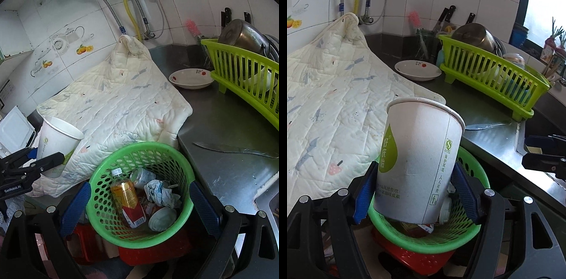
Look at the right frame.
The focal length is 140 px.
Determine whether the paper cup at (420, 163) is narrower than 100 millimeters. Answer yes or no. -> Yes.
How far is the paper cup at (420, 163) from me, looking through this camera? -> 0.087 meters.
